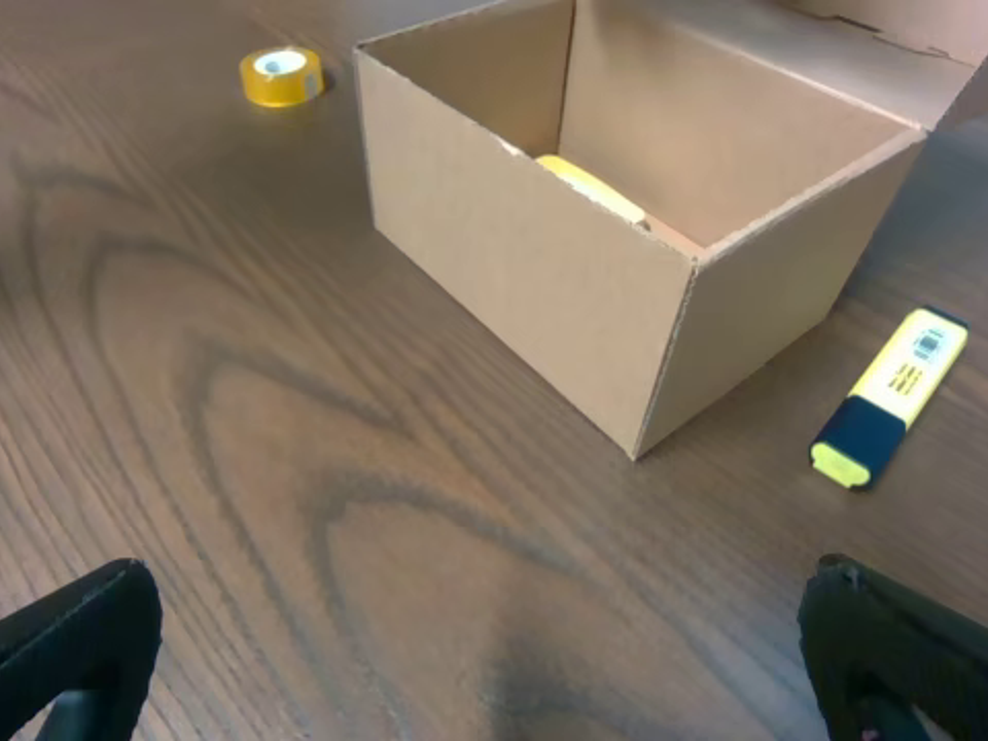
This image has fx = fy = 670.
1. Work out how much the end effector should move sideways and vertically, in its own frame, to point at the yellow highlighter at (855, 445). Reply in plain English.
Shift 14.5 centimetres right and 6.1 centimetres down.
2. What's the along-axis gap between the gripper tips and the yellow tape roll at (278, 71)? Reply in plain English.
42.1 centimetres ahead.
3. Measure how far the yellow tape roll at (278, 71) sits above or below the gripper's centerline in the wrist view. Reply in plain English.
Jog 6.7 centimetres up.
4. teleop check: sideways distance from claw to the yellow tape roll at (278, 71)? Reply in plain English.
Estimate: 13.4 centimetres left.
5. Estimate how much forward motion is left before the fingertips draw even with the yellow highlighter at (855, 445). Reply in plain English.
I'd say 14.7 centimetres.
